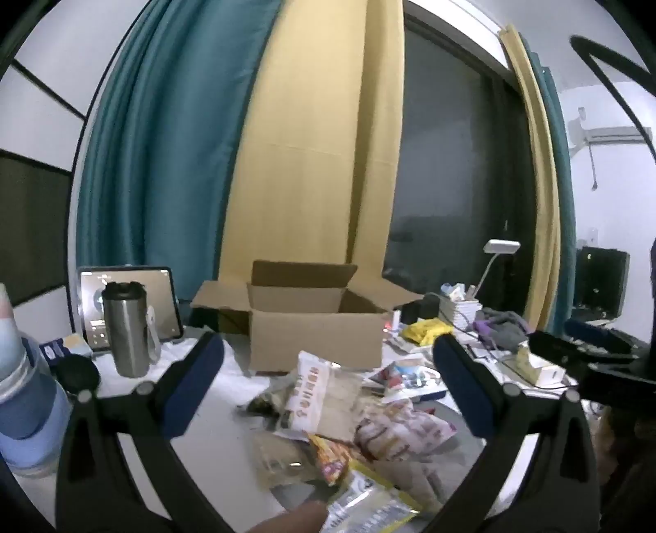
> Which one's further back, the spot at pixel x=382, y=59 or the spot at pixel x=422, y=85? Answer in a sentence.
The spot at pixel x=422, y=85 is the more distant one.
> Estimate depth: the spot at pixel x=382, y=443. Answer in a sentence.
It's roughly 23.2 centimeters from the lens.
> Which is farther out, the spot at pixel x=164, y=105 or the spot at pixel x=407, y=273? Answer in a sentence.
It's the spot at pixel x=407, y=273.
> How much distance separates the camera from the spot at pixel x=466, y=80? Answer in a sentence.
I'd estimate 84.5 centimeters.
> How much distance separates the camera from the spot at pixel x=162, y=272? Answer in a sentence.
It's about 46.9 centimeters away.
> Find the distance between the spot at pixel x=422, y=85 and the spot at pixel x=382, y=443. Answer in a sentence.
My estimate is 111.6 centimeters.
